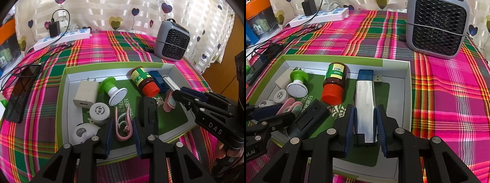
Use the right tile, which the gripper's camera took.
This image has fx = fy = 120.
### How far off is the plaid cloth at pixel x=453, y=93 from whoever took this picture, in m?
Depth: 0.152 m.

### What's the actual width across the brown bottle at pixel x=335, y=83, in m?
Somewhere near 0.029 m.

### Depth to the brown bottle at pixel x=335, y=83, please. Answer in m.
Roughly 0.150 m.

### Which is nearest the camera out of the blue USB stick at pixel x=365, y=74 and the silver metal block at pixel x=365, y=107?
The silver metal block, it seems.

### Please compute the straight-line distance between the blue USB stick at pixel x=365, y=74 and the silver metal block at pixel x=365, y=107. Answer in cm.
I get 6.2 cm.

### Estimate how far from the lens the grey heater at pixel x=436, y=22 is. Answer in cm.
The depth is 15.7 cm.

